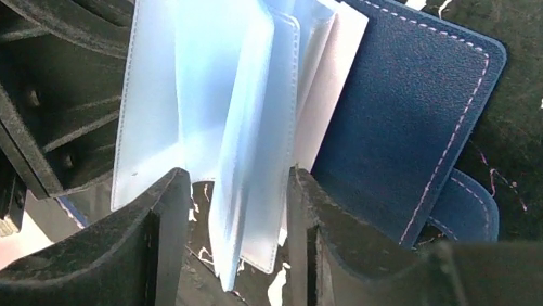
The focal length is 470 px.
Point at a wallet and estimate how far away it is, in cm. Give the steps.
Location: (237, 3)
Edges: (123, 89), (472, 129)
Apparent span = sqrt((472 - 123)^2 + (129 - 89)^2) = 351 px
True span: about 10.7 cm
Depth = focal length * true span / apparent span = 470 * 10.7 / 351 = 14.3 cm
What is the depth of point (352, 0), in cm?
15.1
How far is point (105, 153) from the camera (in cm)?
17.1
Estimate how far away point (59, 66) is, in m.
0.146
